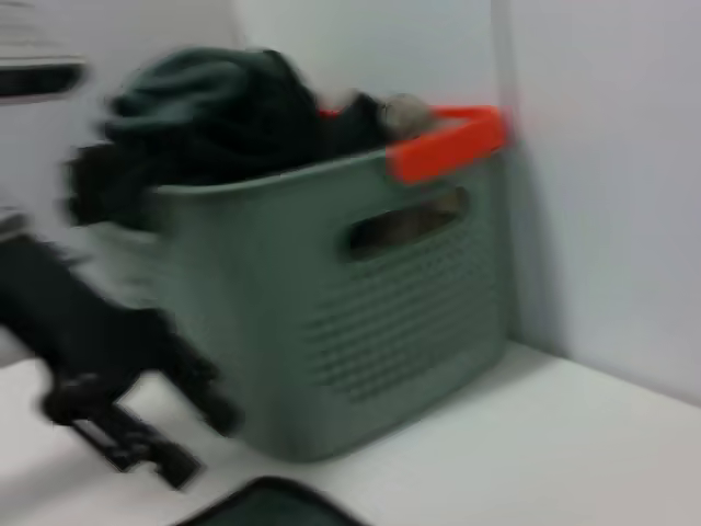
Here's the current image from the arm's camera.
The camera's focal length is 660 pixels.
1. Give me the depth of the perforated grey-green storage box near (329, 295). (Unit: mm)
About 437 mm.
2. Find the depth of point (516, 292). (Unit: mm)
About 554 mm.
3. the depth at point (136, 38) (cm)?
About 69.1 cm.
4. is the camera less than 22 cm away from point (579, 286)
No.
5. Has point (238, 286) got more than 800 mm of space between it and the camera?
No.
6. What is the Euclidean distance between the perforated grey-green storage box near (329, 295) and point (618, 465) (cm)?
About 21.0 cm.
